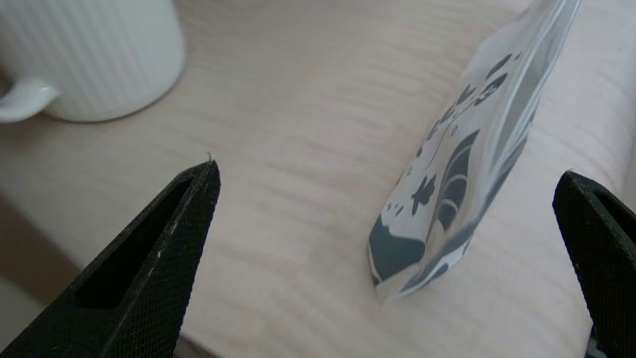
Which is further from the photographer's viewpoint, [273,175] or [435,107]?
[435,107]

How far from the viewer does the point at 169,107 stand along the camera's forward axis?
26.4 centimetres

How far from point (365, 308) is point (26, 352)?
144 millimetres

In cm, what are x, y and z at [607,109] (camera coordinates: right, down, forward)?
(17.3, -4.2, 26.0)

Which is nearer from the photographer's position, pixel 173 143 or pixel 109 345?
pixel 109 345

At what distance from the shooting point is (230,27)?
305mm

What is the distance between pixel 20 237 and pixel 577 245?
0.789 ft

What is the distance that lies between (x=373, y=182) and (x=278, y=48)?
116 millimetres

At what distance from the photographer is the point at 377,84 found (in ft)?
0.892

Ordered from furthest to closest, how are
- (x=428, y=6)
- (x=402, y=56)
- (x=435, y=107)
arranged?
(x=428, y=6) > (x=402, y=56) > (x=435, y=107)

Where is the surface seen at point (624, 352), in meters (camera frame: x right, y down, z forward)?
(0.060, 0.034, 0.083)

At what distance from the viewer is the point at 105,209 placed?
22.6 centimetres

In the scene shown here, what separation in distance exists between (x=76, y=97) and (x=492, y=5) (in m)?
0.269

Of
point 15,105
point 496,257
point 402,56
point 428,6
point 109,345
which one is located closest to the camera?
point 109,345

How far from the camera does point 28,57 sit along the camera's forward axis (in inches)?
8.66

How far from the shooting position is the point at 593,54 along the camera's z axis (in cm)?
28.6

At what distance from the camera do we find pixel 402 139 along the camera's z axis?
0.811 feet

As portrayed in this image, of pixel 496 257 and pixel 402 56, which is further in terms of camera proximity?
pixel 402 56

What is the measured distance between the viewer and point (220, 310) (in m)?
0.196

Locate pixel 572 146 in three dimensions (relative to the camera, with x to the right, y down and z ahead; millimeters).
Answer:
(142, -18, 243)

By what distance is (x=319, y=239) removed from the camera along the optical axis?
21.3cm

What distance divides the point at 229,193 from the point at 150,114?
7.3 centimetres

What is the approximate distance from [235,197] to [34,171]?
0.342ft
